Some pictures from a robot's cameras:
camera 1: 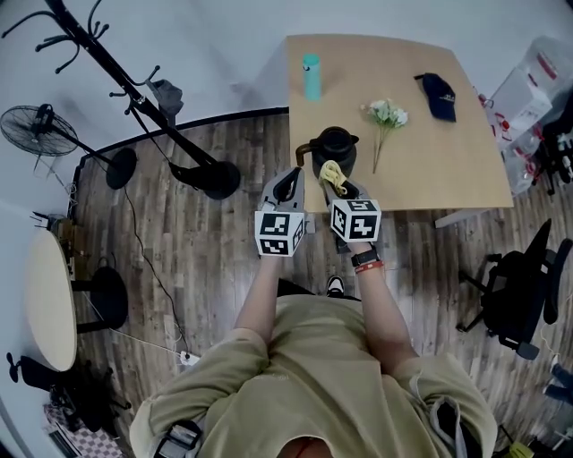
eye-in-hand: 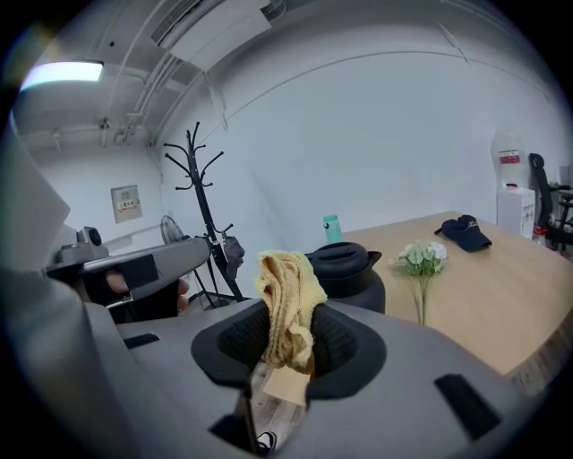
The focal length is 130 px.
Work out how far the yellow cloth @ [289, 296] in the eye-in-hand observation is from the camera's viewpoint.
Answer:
9.5cm
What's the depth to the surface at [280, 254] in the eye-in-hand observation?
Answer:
10.4cm
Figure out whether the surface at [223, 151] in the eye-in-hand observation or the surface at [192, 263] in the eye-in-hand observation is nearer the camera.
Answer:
the surface at [192, 263] in the eye-in-hand observation
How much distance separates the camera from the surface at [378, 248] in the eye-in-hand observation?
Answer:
61.5cm
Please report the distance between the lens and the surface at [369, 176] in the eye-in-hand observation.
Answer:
91.0cm
